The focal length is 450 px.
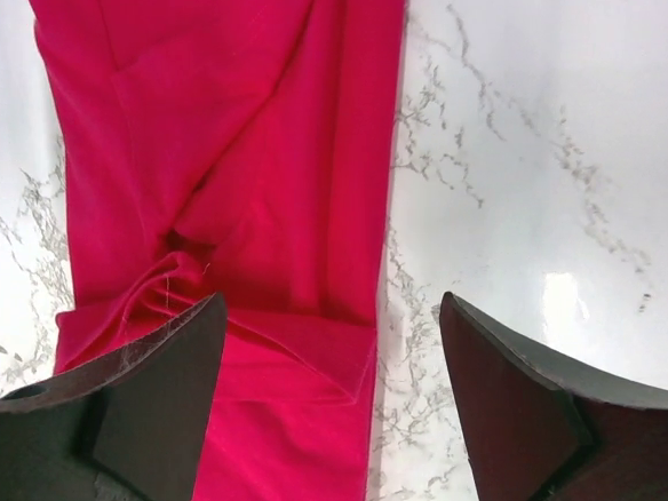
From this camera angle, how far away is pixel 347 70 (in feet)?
0.74

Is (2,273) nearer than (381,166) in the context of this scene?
No

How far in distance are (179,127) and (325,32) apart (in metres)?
0.10

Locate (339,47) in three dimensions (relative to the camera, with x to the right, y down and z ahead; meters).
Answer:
(0.003, -0.104, 0.226)

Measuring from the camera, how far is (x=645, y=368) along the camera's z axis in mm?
204

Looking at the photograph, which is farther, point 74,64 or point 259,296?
point 74,64

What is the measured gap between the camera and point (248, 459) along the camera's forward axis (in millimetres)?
270

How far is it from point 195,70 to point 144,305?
13.3 centimetres

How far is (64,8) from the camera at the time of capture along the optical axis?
0.886ft

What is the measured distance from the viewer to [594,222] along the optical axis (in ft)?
0.67

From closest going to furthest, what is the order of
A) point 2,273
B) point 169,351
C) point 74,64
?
point 169,351
point 74,64
point 2,273

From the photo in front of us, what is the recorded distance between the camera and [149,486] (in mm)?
90

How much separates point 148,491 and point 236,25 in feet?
0.73

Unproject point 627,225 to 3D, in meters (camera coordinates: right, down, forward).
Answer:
(0.132, -0.011, 0.199)

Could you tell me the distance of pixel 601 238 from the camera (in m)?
0.20

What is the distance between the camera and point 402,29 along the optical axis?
8.47 inches

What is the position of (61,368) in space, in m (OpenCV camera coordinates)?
(-0.155, 0.067, 0.253)

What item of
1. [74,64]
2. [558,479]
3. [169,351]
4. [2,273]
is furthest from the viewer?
[2,273]

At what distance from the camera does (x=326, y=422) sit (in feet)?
0.85

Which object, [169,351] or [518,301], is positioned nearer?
[169,351]

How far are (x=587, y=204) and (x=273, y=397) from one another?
0.646 feet

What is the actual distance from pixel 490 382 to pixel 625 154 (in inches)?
5.92

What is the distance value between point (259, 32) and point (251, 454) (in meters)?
0.24
